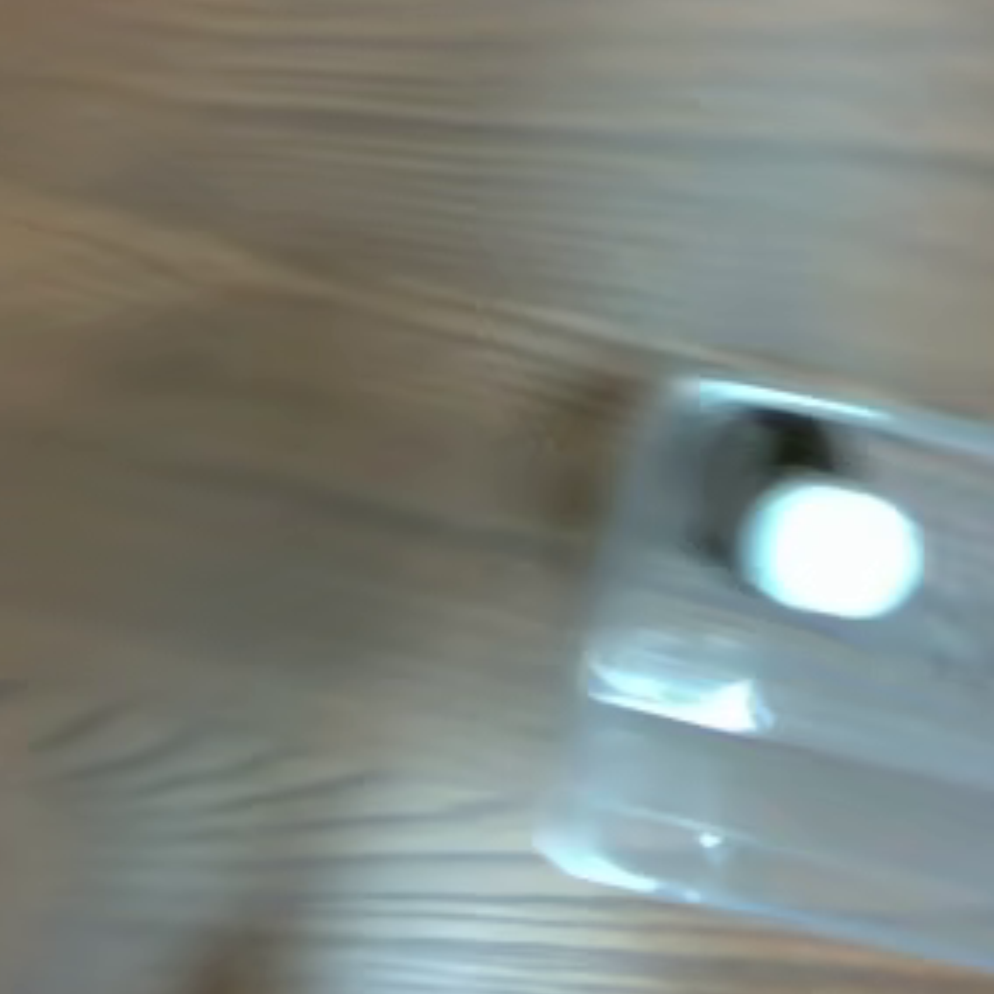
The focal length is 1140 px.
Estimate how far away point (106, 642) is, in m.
0.38
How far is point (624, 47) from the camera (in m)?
0.35
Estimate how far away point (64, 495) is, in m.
0.37
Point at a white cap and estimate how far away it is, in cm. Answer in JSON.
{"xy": [831, 540], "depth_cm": 25.3}
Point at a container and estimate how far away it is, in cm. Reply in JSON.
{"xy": [939, 610], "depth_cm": 37.2}
